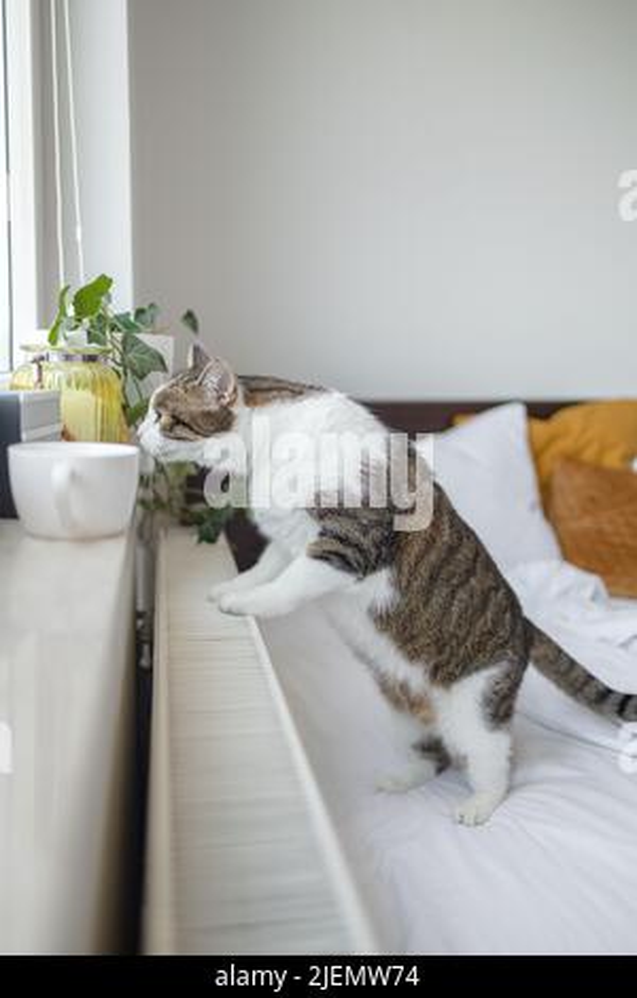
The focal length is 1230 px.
> real length of the small glass jar seen at (x=77, y=389) (cm)? Roughly is fine. Write numbers in words.
Eighteen centimetres
> Which is further into the scene, the white pillow seen at (x=495, y=485) or the white radiator seen at (x=234, y=788)?
The white pillow
> Looking at this photo, what's the depth of the small glass jar seen at (x=77, y=389) (cm)? Roughly is fine. Write numbers in words.
One hundred fifty-eight centimetres
